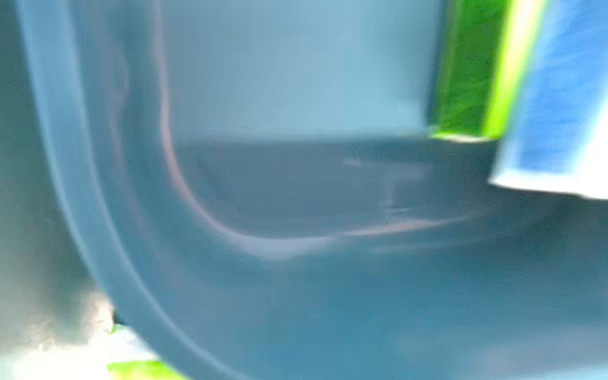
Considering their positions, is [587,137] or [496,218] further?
[496,218]

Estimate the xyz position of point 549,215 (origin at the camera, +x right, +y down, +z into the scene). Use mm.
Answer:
(77, 10, 150)

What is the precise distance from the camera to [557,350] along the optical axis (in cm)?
10.2

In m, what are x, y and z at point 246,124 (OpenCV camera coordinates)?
(-0.017, -0.017, 0.115)

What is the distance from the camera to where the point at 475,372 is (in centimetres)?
9.1

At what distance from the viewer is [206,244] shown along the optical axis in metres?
0.112

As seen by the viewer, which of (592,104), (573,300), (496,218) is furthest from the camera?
(496,218)

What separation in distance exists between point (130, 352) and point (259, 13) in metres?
0.095

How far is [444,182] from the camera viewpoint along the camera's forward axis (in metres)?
0.143

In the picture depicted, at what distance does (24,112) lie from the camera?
3.70 inches

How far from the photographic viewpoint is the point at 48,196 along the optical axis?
0.323 ft

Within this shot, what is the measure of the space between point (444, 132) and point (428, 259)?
0.038 m

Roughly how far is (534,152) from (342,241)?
0.053 metres

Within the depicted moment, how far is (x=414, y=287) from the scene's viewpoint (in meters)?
0.123

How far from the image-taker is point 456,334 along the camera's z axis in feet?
0.340

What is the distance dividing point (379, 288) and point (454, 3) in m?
0.075

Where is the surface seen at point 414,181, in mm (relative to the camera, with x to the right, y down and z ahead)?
(34, -1, 139)

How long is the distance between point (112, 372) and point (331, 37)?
109 millimetres

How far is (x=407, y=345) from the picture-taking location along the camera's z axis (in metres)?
0.097

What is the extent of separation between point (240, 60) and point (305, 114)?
24 millimetres

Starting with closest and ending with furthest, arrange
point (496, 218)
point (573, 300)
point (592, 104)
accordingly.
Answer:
1. point (592, 104)
2. point (573, 300)
3. point (496, 218)

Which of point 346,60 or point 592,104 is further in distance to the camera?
point 346,60
